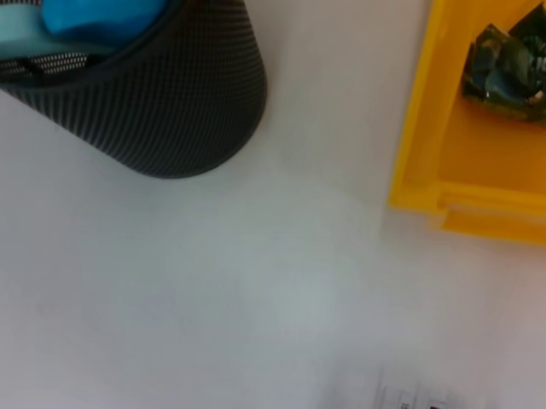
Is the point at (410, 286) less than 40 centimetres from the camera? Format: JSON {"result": true}
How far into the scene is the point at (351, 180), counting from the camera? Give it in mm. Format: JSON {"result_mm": 213}
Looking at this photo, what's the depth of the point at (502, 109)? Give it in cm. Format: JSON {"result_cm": 18.5}
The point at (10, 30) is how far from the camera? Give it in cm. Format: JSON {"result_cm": 11.0}
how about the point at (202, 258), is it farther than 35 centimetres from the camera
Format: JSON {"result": false}
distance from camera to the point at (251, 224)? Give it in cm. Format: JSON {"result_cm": 21.5}
